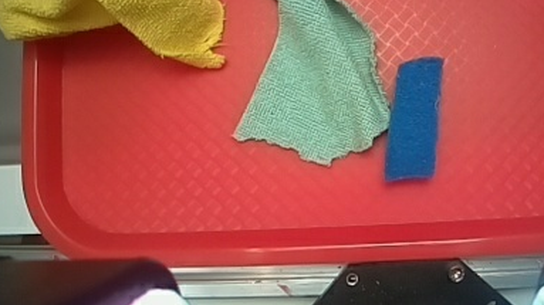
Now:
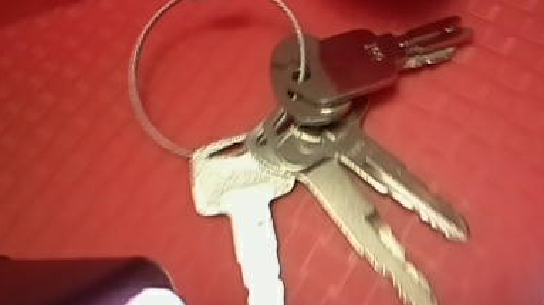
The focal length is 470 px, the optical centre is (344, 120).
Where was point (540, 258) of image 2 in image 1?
out of view
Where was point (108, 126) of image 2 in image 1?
out of view
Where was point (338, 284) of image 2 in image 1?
out of view
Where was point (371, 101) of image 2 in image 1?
out of view
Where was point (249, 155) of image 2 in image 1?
out of view
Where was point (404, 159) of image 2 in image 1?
out of view
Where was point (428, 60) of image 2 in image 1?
out of view
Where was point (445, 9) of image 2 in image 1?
out of view
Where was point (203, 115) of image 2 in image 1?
out of view
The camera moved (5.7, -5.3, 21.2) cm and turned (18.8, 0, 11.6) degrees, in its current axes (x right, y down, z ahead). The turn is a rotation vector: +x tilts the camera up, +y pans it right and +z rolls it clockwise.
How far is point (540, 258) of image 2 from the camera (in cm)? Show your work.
Match in image 1: out of view, so can't triangulate
Depth by eye ≈ 10.6 cm
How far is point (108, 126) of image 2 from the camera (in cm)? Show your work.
Match in image 1: out of view, so can't triangulate
Depth by eye ≈ 13.3 cm
